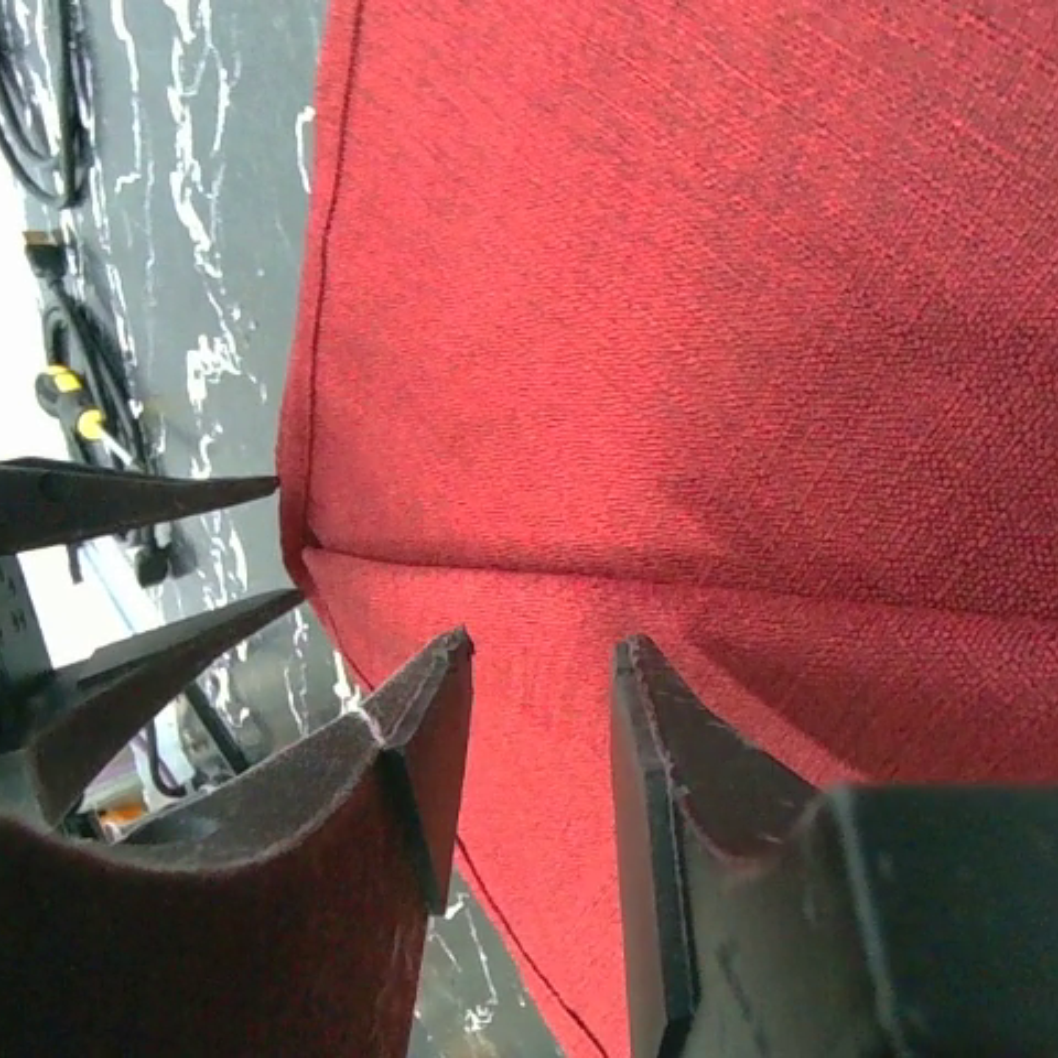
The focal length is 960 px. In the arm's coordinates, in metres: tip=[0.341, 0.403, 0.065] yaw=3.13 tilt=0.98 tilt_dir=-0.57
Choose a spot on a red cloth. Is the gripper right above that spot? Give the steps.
Red cloth: at (909, 347)
Where the gripper would land: (713, 579)
Gap right in the picture: about 0.033 m
Gap up in the picture: about 0.047 m
Picture right, in the arm's axes = (cos(yaw), sin(yaw)) = (cos(3.13), sin(3.13)) = (-1.000, 0.012)
Picture up, in the arm's axes = (-sin(yaw), cos(yaw)) = (-0.012, -1.000)
Move = gap right * picture right + gap up * picture up = 0.033 * (-1.000, 0.012) + 0.047 * (-0.012, -1.000) = (-0.034, -0.047) m
New position = tip + move = (0.341, 0.403) + (-0.034, -0.047) = (0.307, 0.356) m
Distance to move = sqrt((-0.034)^2 + (-0.047)^2) = 0.058 m
Lined up (within 0.02 m)? 0.058 >= 0.02, so no
